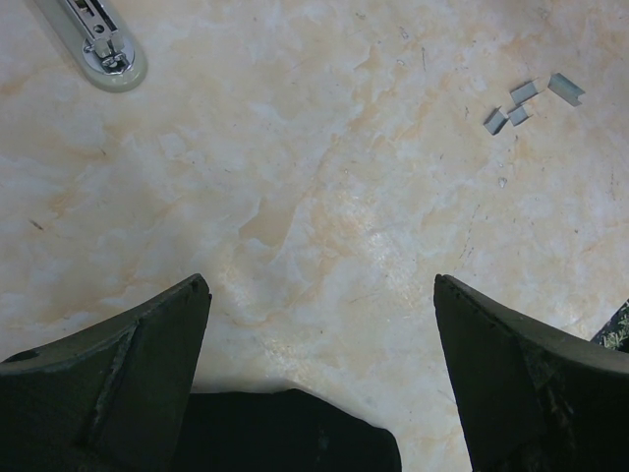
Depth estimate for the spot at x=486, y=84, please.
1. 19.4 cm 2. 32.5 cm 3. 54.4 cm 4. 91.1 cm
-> 2
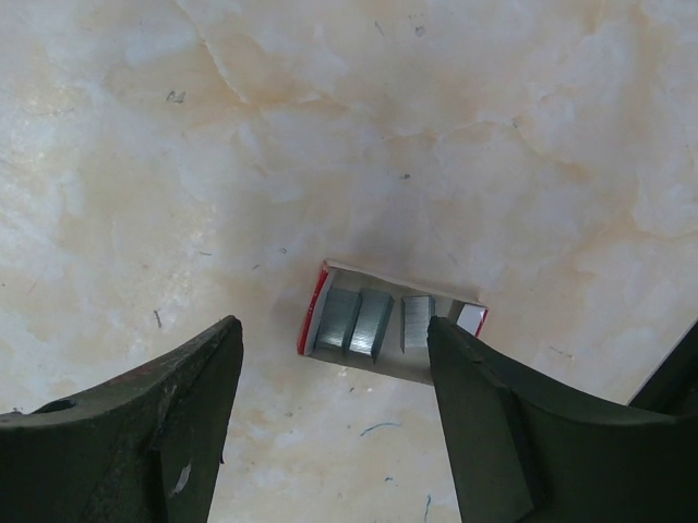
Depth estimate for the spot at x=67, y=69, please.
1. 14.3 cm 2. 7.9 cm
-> 1
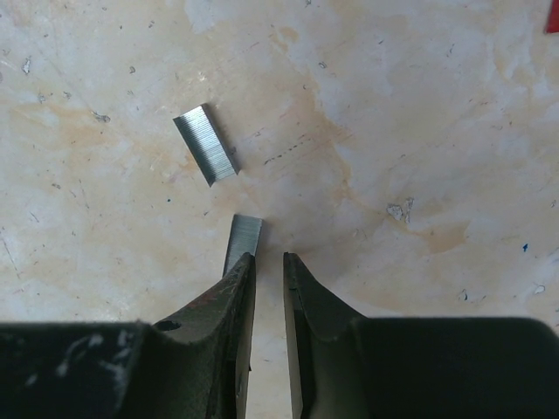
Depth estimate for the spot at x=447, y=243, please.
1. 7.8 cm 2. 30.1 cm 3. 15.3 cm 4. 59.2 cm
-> 3
